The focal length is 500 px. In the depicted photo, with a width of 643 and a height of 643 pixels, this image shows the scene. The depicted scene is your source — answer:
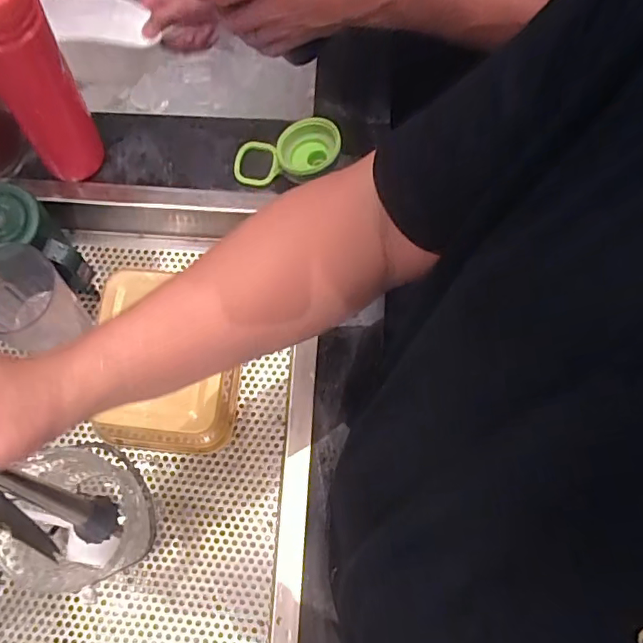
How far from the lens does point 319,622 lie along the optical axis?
0.44 meters

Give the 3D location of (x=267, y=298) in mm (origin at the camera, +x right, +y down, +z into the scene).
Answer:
(-38, -11, 334)

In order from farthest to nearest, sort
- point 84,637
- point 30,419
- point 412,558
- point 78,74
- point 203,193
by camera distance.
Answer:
point 78,74 → point 203,193 → point 84,637 → point 412,558 → point 30,419

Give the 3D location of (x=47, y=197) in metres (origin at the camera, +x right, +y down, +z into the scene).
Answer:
(-0.325, -0.140, 0.585)

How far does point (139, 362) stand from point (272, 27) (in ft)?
1.28

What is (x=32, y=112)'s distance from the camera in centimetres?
51.3

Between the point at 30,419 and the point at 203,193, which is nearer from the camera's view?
the point at 30,419

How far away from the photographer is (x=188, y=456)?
53.8 centimetres

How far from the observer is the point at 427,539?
0.28m

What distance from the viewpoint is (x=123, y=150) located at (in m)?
0.60

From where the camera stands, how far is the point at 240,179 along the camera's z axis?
613mm

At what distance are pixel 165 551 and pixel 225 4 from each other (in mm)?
543

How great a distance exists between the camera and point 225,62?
91.3 cm

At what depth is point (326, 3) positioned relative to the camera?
51.8 centimetres

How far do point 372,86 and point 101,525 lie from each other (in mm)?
540

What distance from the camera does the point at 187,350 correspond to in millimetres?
308

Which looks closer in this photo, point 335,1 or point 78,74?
point 335,1

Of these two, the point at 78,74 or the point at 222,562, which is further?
the point at 78,74

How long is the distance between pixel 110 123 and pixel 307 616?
1.935ft

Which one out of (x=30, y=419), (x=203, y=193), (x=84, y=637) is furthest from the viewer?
(x=203, y=193)

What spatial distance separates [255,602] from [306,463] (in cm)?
16.3

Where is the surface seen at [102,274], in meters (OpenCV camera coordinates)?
(-0.275, -0.053, 0.611)

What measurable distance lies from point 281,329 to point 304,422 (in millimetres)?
190
